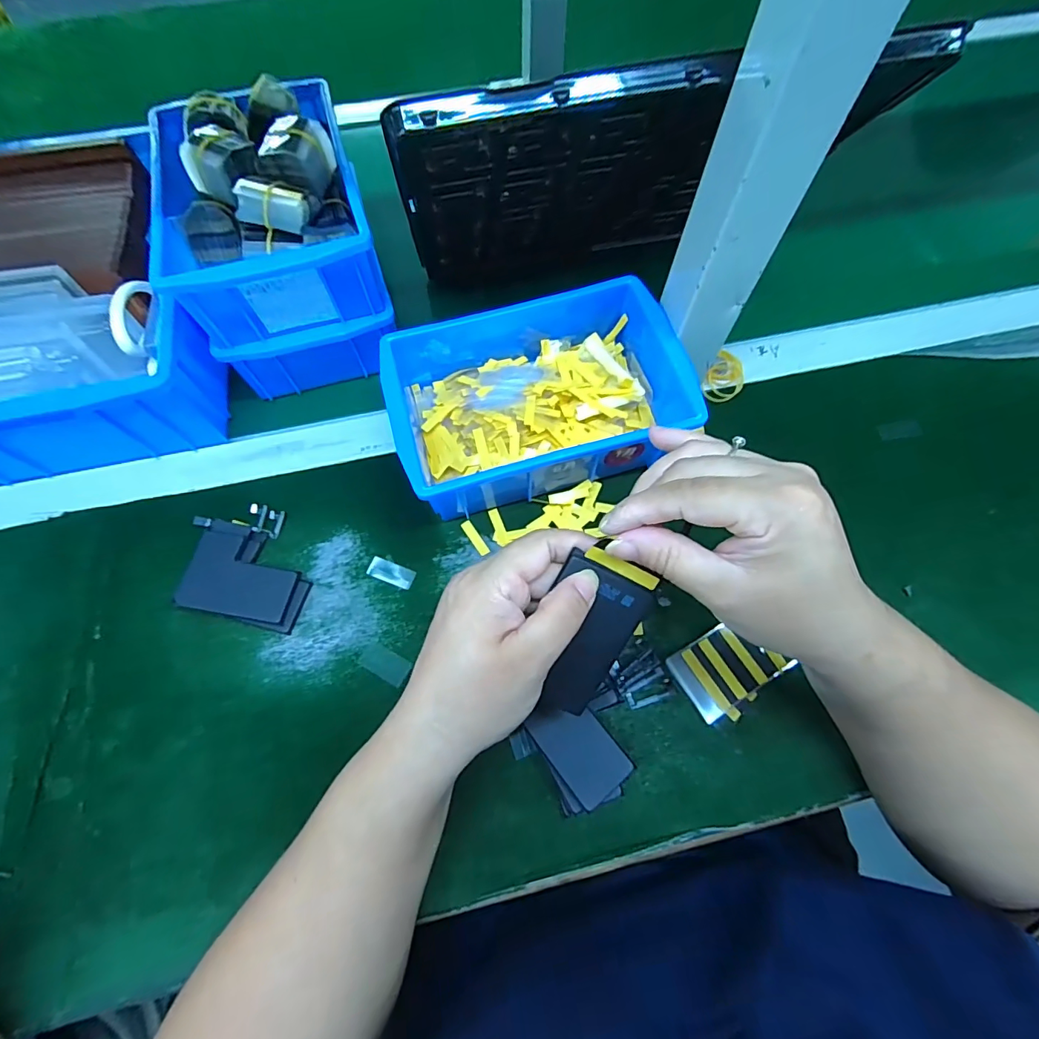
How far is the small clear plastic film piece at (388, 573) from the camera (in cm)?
33.2
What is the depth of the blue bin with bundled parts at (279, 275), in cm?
34.0
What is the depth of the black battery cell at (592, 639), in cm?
23.3
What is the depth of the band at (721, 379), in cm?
39.1
